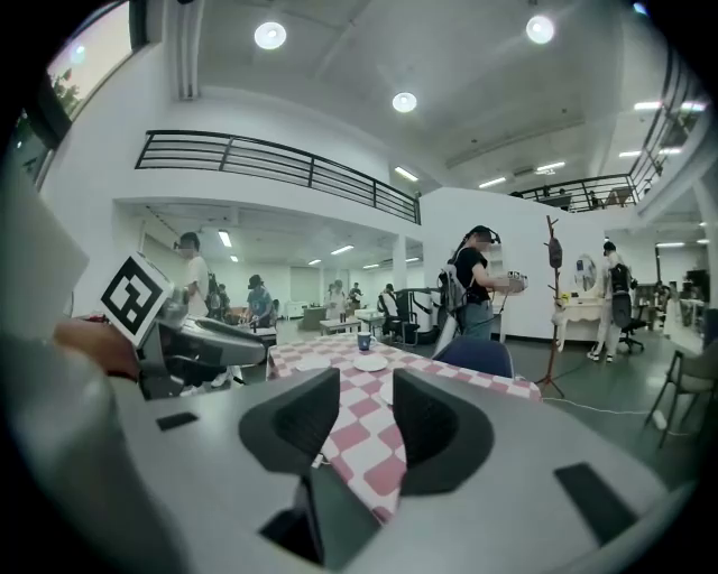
Is a plate visible? Yes.
How far into the scene is the surface at (521, 315), counting from the camera in feet? 8.0
distance from camera to the surface at (490, 182) in feet? 13.3
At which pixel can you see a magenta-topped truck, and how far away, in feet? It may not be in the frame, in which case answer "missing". missing
